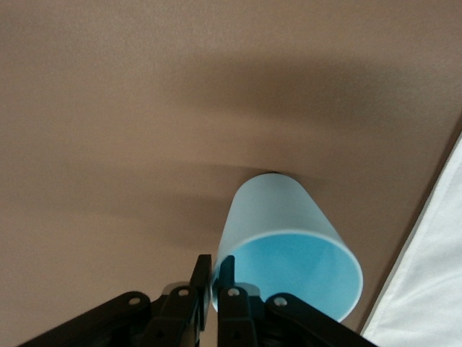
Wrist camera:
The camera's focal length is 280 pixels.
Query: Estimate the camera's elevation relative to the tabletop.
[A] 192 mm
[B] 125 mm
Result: [A] 192 mm
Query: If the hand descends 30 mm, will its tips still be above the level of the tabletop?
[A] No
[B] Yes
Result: [B] Yes
